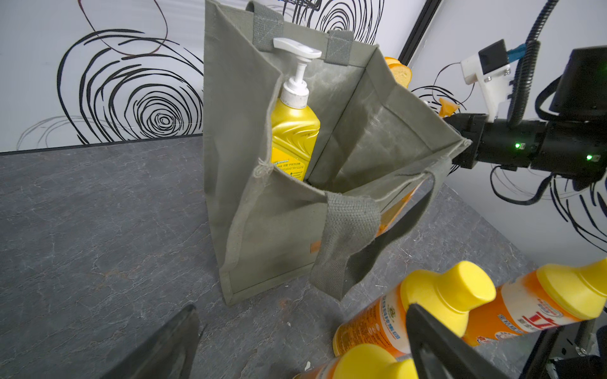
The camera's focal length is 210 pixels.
- forward distance from the gripper tips along the tool axis to the yellow white-pump bottle at 296,124 (metres): 0.225
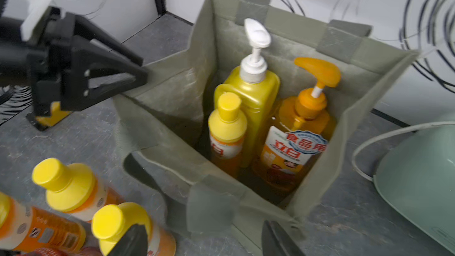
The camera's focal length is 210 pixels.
- forward distance from the gripper tips along the tool axis to the yellow pump bottle at 302,124 (metres): 0.186
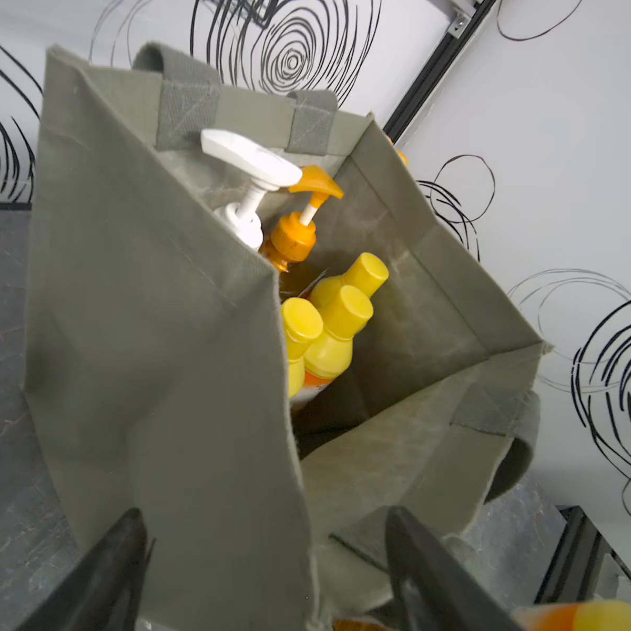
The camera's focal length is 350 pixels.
- forward distance from the gripper tips along the tool axis to the bag at 157,279 (metres): 0.082
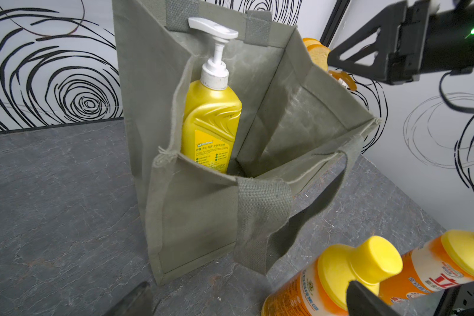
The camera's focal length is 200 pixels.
- forward distance from the gripper tips along the tool axis to the small orange bottle at 456,259 (metres): 0.105
